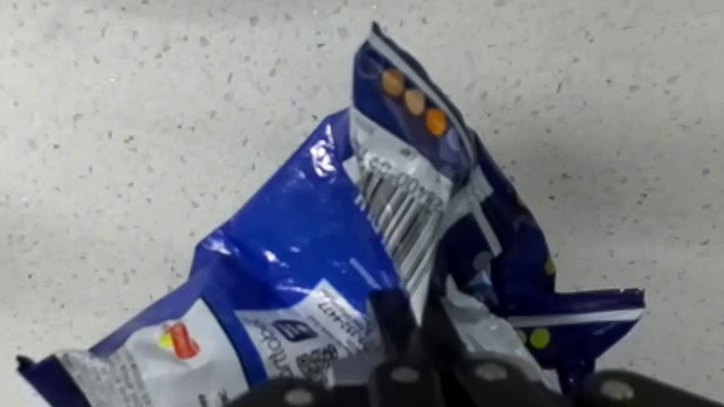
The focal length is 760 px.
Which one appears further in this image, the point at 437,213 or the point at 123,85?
the point at 123,85

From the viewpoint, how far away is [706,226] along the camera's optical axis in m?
0.315

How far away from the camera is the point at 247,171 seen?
29.4 centimetres

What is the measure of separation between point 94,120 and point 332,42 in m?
0.094

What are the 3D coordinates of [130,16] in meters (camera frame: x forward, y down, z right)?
(0.262, -0.065, -0.081)

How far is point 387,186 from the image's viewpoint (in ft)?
0.528

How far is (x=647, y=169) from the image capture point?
0.989 feet

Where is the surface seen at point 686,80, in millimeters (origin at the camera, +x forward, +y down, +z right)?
(285, -42, 111)

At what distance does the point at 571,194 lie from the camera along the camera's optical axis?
30.6cm

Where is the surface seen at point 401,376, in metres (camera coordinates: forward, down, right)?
(0.120, 0.027, 0.006)

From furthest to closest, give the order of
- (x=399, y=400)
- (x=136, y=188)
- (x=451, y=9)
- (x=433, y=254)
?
(x=136, y=188)
(x=451, y=9)
(x=433, y=254)
(x=399, y=400)

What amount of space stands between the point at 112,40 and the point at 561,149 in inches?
6.64

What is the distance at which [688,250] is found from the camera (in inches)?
12.62

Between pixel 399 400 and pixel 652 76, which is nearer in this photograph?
pixel 399 400

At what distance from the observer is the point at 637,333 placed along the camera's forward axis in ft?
1.115

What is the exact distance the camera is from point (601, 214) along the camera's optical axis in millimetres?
311

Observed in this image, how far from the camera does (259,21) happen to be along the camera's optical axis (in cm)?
26.7

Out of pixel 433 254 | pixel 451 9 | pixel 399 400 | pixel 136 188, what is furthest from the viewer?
pixel 136 188

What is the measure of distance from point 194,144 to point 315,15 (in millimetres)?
67

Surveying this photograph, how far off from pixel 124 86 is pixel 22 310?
120 millimetres

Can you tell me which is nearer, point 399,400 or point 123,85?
point 399,400

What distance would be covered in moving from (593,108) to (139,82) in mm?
164

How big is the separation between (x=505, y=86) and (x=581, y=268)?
0.288 feet
